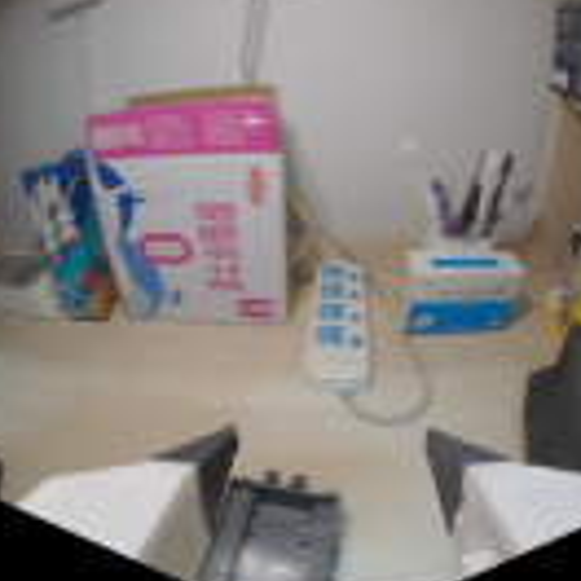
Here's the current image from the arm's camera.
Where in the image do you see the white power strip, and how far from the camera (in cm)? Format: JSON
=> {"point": [341, 323], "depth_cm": 45}
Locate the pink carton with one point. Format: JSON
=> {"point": [191, 213]}
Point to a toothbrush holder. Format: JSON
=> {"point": [455, 239]}
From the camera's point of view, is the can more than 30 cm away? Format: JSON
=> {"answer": null}
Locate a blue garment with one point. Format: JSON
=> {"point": null}
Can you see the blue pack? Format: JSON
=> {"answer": true}
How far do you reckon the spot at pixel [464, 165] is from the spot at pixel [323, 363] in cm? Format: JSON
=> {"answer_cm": 39}
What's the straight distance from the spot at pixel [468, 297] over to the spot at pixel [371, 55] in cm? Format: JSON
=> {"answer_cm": 35}
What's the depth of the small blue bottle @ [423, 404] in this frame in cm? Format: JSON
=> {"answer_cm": null}
